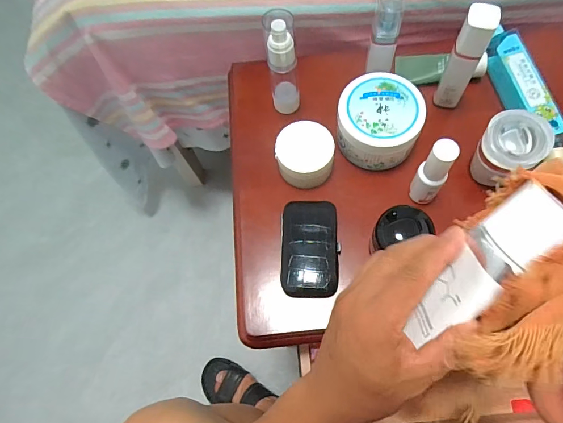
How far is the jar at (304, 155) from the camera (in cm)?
41.3
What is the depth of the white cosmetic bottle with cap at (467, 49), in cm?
40.5
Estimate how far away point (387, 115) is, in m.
0.396
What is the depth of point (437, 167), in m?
0.371
